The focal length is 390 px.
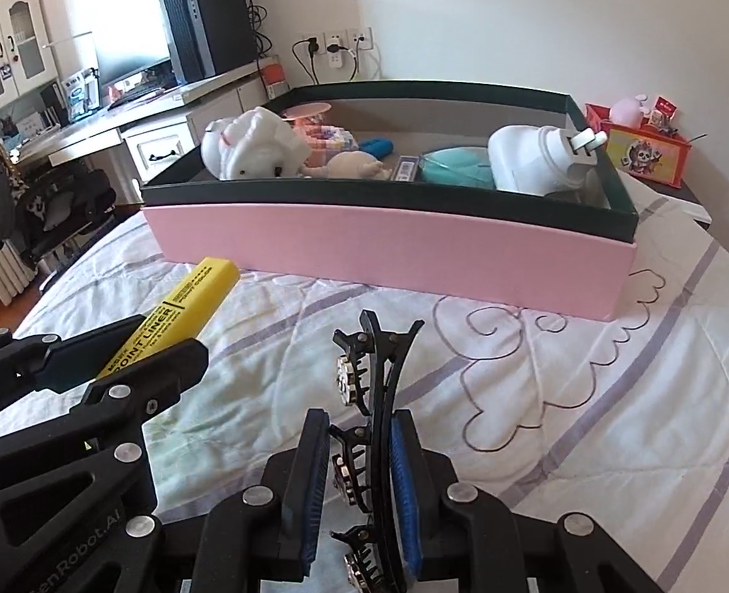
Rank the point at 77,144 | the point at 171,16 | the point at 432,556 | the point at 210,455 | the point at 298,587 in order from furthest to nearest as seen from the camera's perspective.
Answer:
the point at 77,144 > the point at 171,16 > the point at 210,455 > the point at 298,587 > the point at 432,556

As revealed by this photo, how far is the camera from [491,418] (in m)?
0.138

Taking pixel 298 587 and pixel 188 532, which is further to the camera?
pixel 298 587

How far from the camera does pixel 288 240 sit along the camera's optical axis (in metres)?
0.204

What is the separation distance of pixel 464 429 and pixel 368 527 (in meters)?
0.057

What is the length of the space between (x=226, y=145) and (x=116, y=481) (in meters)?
0.178

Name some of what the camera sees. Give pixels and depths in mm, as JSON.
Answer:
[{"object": "white quilt", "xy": [615, 397], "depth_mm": 133}, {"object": "small red box", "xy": [646, 154], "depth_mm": 900}, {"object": "black hair clip", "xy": [373, 448], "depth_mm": 108}]

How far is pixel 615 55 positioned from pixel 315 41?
40.99 inches

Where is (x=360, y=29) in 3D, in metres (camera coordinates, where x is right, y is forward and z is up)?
(-0.010, 1.120, 0.928)

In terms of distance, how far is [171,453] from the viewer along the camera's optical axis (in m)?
0.137

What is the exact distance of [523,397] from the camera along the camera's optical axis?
143mm

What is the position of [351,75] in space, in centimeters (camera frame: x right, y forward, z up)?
(-4.3, 123.6, 79.6)

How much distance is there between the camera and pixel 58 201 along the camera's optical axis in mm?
1340

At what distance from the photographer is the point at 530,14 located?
3.006 ft

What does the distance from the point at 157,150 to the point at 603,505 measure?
1.277 m

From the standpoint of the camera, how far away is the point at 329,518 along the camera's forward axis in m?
0.116

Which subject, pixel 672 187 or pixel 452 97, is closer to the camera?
pixel 452 97

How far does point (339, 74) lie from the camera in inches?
49.00
